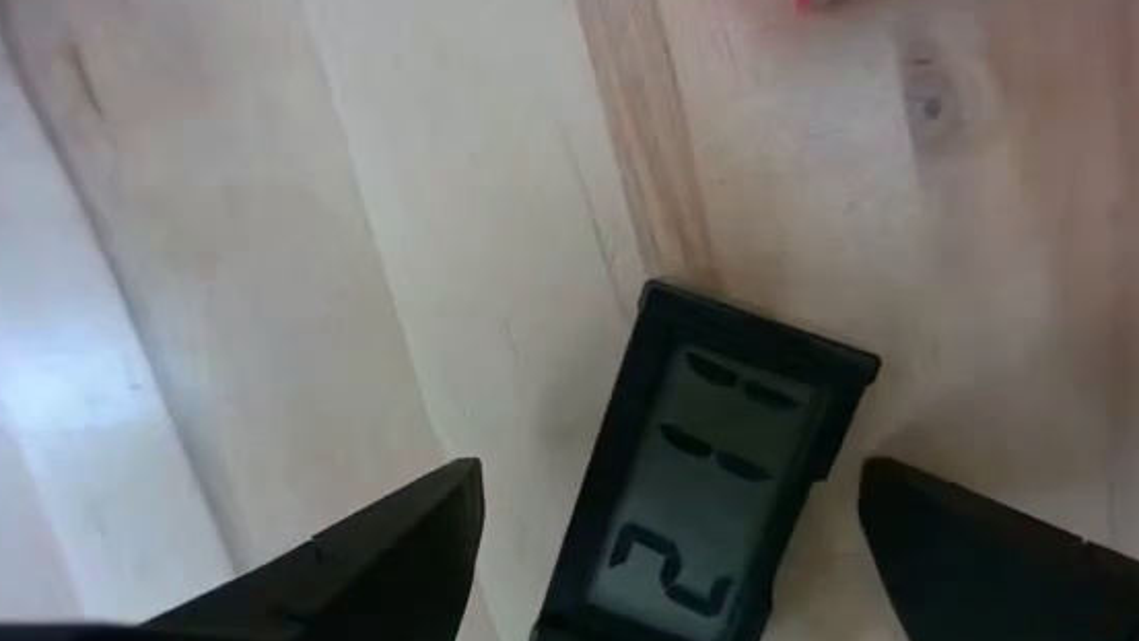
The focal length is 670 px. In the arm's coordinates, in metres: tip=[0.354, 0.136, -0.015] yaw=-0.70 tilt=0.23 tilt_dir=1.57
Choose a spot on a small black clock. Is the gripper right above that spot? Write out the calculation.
Small black clock: pixel (738, 392)
Going straight down, the gripper lands at: (679, 481)
Gap right in the picture ≈ 0.009 m
Gap up in the picture ≈ 0.019 m
Picture right, in the arm's axes = (cos(yaw), sin(yaw)) = (cos(-0.70), sin(-0.70)) = (0.765, -0.644)
Picture up, in the arm's axes = (-sin(yaw), cos(yaw)) = (0.644, 0.765)
Move = gap right * picture right + gap up * picture up = 0.009 * (0.765, -0.644) + 0.019 * (0.644, 0.765) = (0.019, 0.009) m
Target = tip + move = (0.354, 0.136) + (0.019, 0.009) = (0.373, 0.145) m
Distance to move = sqrt(0.019^2 + 0.009^2) = 0.021 m
Lined up (within 0.02 m)? 0.021 >= 0.02, so no
